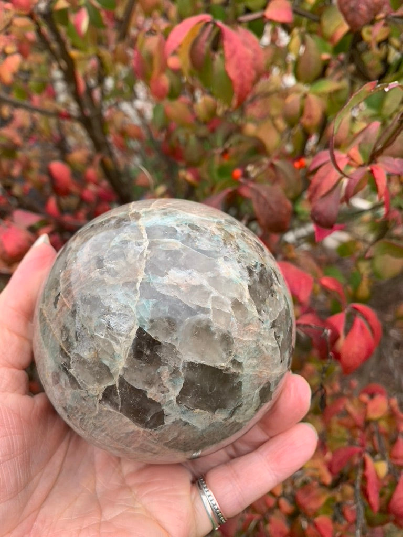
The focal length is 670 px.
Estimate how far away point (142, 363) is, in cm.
19.9
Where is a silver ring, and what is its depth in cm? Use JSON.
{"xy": [210, 504], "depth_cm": 24.6}
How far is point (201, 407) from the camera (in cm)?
20.3
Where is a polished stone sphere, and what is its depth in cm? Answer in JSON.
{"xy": [162, 330], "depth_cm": 19.9}
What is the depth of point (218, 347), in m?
0.20
